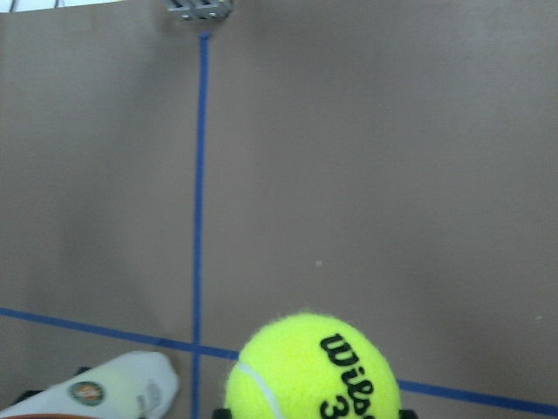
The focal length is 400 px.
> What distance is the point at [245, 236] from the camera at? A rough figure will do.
444 mm from the camera.
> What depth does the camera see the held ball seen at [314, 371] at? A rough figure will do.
143 mm.
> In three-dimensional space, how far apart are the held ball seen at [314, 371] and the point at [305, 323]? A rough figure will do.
The distance is about 22 mm.
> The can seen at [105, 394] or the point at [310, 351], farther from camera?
The can seen at [105, 394] is farther.
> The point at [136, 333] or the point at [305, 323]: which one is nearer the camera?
The closer one is the point at [305, 323].
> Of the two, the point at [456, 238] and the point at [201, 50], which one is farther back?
The point at [201, 50] is farther.
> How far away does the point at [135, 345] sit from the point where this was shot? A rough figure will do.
Estimated at 484 mm.
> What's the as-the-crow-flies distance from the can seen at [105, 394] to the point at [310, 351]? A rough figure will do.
Approximately 267 mm.
